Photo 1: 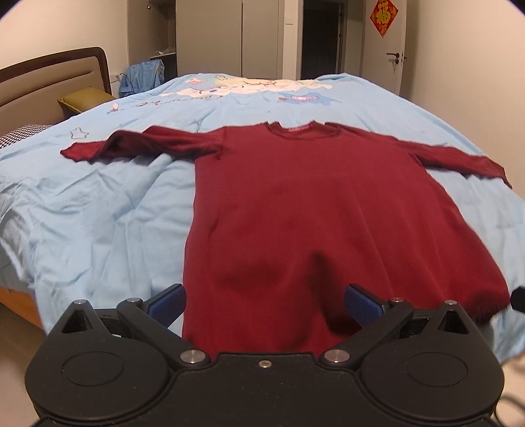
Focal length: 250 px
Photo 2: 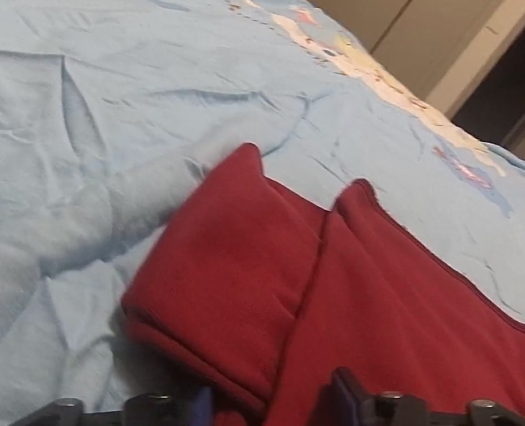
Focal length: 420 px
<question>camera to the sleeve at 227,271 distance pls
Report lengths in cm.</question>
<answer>16.8 centimetres</answer>
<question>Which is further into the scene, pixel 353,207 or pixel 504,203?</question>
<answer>pixel 504,203</answer>
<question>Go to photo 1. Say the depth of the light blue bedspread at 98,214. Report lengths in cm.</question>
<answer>26.8 centimetres</answer>
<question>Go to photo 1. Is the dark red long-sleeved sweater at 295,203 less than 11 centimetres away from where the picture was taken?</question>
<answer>no</answer>
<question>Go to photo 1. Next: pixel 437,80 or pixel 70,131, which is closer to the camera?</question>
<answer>pixel 70,131</answer>
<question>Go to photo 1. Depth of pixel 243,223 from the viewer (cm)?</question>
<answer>25.4 centimetres</answer>
